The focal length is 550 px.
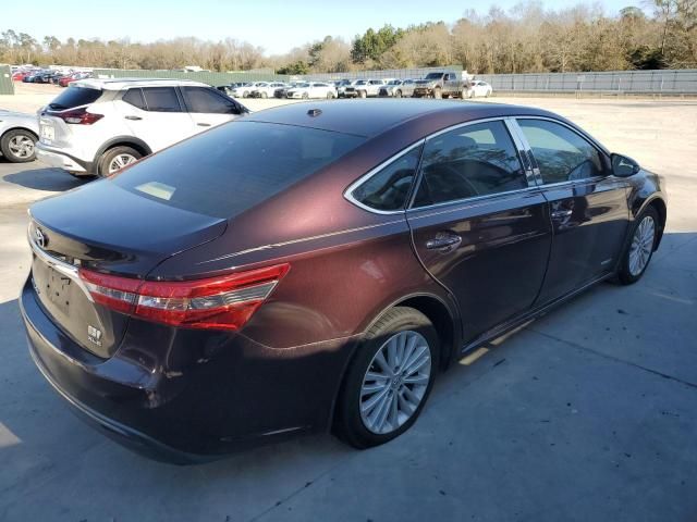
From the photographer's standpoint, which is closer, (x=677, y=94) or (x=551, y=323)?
(x=551, y=323)

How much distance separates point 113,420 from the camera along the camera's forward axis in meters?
2.15

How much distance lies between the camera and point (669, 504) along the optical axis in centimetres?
244

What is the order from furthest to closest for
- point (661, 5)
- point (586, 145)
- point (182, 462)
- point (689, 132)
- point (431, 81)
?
1. point (661, 5)
2. point (431, 81)
3. point (689, 132)
4. point (586, 145)
5. point (182, 462)

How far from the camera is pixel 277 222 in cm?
225

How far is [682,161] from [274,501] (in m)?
12.7

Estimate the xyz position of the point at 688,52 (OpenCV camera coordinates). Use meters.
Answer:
(31.70, -19.42, 51.47)

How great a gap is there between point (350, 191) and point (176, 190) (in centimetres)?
84

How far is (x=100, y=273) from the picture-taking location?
6.87 feet

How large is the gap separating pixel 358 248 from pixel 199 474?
1306mm

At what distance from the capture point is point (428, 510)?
238 cm

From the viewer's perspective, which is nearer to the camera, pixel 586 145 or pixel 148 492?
pixel 148 492

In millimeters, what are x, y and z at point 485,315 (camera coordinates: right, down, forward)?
(793, 319, 3207)

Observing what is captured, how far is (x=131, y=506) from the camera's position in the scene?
2.39 meters

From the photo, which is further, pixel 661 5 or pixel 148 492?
pixel 661 5

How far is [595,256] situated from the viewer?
4113mm

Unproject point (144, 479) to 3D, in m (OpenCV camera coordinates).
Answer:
(-0.95, 1.01, 2.56)

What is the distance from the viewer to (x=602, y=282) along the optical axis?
15.6 feet

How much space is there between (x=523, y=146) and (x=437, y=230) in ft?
3.68

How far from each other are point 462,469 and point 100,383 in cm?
166

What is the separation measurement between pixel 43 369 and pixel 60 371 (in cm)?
27

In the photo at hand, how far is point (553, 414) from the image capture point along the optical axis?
3062 millimetres

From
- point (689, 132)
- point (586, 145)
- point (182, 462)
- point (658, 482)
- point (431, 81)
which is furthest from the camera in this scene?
point (431, 81)
